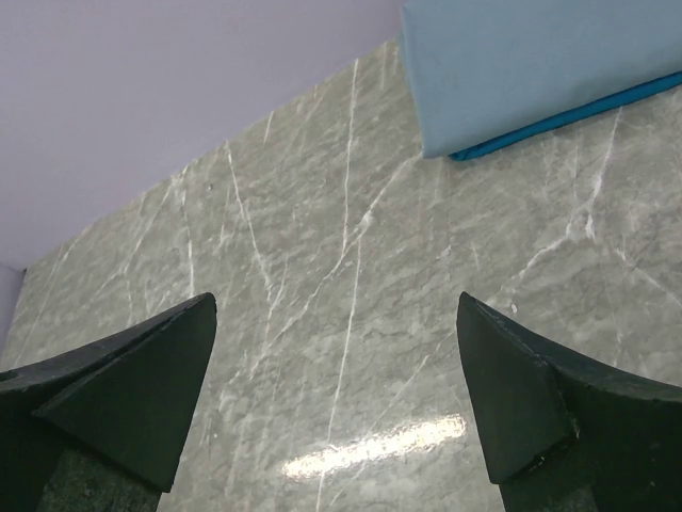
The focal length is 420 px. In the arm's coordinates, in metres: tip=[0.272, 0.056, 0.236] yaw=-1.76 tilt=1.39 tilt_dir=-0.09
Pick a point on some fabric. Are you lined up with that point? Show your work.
Fabric: at (503, 72)
Spot straight below the gripper: (491, 398)
Error right in the image ~ 0.065 m
Error up in the image ~ 0.276 m
Image right, in the arm's axes = (cos(yaw), sin(yaw)) = (cos(-1.76), sin(-1.76)) = (-0.188, -0.982)
Image up, in the arm's axes = (-sin(yaw), cos(yaw)) = (0.982, -0.188)
Move = error right * image right + error up * image up = 0.065 * (-0.188, -0.982) + 0.276 * (0.982, -0.188) = (0.259, -0.116) m
New position = tip + move = (0.272, 0.056) + (0.259, -0.116) = (0.531, -0.060) m
Distance to move = sqrt(0.259**2 + (-0.116)**2) = 0.284 m
Lined up (within 0.02 m)? 0.284 >= 0.02, so no
